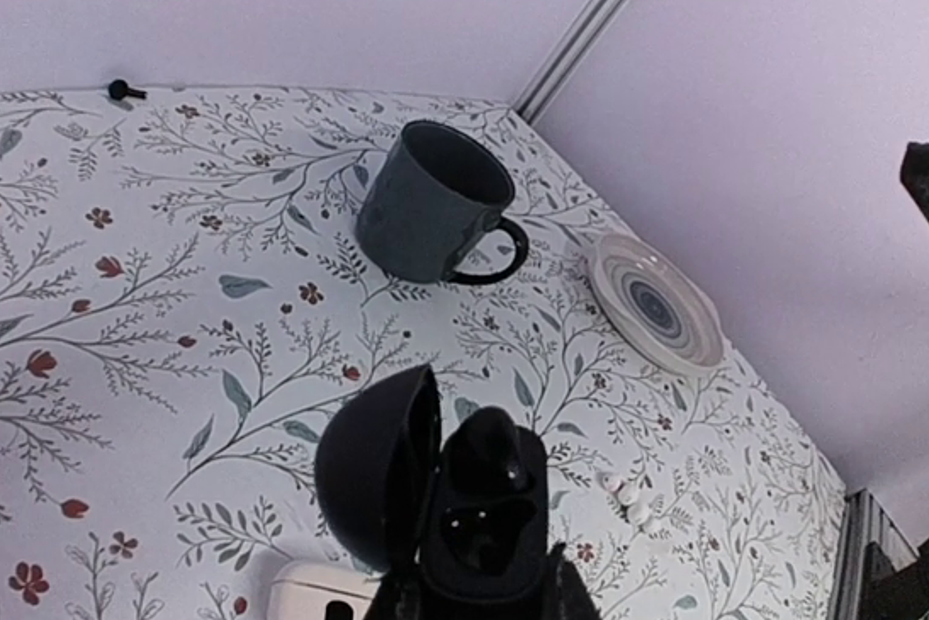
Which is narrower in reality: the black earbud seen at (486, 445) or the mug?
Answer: the black earbud
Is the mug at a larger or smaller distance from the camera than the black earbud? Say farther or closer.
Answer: farther
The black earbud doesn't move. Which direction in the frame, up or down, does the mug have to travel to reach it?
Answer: down
